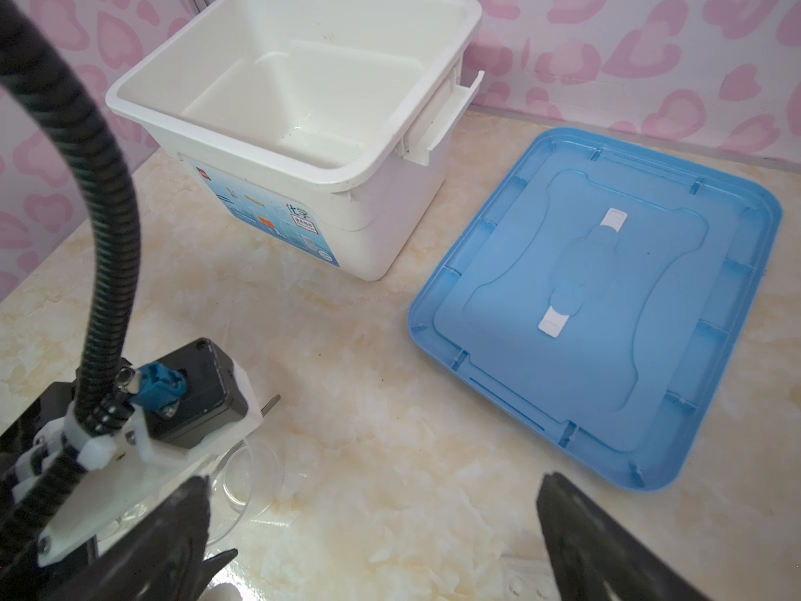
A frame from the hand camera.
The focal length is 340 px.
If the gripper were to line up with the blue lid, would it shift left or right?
right
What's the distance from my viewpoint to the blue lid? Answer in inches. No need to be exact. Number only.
13
